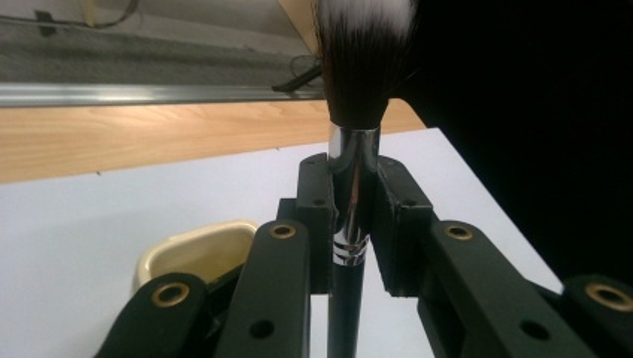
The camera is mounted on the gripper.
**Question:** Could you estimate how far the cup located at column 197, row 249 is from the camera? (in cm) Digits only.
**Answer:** 20.9

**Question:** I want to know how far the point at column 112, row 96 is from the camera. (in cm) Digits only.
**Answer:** 114.6

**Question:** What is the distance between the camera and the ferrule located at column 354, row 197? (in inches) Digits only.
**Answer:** 3.7

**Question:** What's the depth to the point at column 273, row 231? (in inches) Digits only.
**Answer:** 2.9

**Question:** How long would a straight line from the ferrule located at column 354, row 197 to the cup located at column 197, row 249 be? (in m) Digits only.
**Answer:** 0.150

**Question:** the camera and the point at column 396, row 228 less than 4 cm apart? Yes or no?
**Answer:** no

